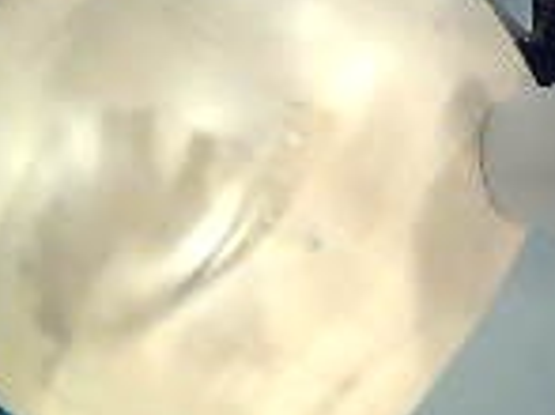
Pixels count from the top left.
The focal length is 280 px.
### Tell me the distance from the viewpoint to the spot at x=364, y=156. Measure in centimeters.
25.0

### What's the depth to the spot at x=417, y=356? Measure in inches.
11.0

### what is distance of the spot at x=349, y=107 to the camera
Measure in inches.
9.6

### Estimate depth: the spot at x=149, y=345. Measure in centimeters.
21.9

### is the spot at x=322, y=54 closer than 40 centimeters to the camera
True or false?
True

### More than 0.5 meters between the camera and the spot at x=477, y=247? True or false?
False

